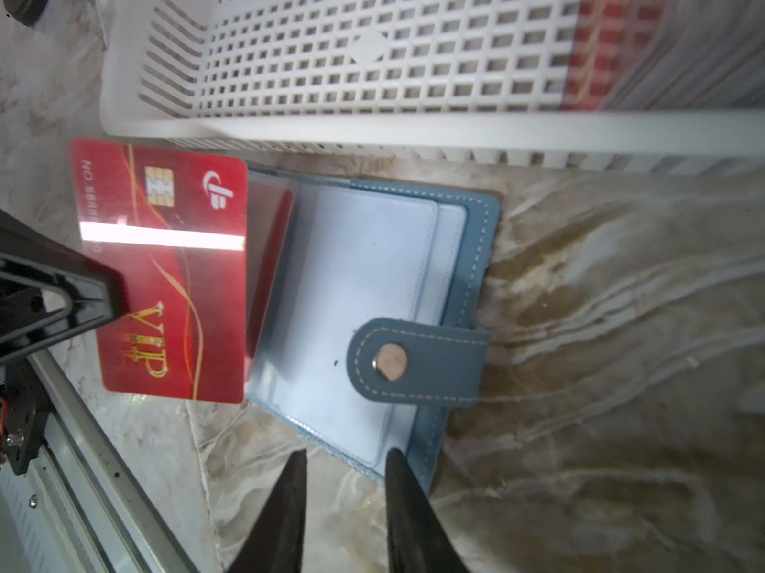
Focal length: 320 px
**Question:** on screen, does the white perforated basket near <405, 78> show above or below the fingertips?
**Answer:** above

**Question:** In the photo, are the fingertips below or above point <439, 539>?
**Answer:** above

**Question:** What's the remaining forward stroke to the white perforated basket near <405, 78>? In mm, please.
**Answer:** 85

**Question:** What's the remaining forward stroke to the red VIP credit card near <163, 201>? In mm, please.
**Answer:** 45

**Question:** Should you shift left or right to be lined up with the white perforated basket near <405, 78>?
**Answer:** right

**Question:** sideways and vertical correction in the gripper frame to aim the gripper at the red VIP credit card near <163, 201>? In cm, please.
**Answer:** left: 5.9, then up: 6.3

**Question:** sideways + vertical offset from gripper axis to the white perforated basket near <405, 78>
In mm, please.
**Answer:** right: 25, then up: 98

